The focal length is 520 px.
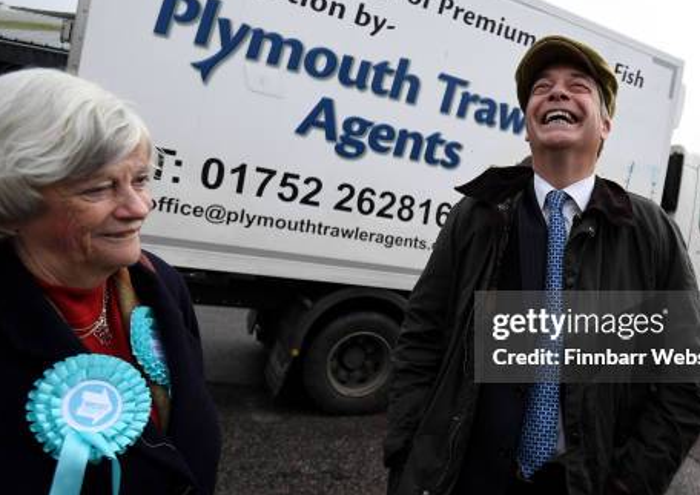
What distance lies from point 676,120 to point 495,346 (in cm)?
426

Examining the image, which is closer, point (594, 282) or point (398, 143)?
point (594, 282)

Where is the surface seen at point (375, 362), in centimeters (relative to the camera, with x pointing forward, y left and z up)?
(406, -20, -88)

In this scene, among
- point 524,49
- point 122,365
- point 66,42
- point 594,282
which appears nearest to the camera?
point 122,365

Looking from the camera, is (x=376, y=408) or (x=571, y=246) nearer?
(x=571, y=246)

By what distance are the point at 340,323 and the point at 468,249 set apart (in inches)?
97.1

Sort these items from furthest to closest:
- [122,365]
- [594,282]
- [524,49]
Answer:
[524,49], [594,282], [122,365]

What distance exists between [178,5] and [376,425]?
10.2 ft

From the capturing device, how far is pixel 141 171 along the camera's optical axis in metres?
1.13

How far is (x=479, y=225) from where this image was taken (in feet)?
4.87

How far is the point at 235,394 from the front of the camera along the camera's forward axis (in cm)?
439

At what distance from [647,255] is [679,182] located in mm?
4026

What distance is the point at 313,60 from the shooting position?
3.33m

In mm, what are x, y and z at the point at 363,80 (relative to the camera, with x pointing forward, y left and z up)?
(3446, -92, 1120)

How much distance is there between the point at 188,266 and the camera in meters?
3.35

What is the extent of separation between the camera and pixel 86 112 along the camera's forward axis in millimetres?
1006

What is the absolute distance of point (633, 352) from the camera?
137 cm

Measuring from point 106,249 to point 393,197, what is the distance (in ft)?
8.96

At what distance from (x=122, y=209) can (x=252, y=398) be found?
3.49 metres

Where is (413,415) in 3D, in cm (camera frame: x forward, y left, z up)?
(149, -18, -48)

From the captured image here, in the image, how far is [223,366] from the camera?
16.7ft

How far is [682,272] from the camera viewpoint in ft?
4.54

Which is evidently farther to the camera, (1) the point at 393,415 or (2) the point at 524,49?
(2) the point at 524,49
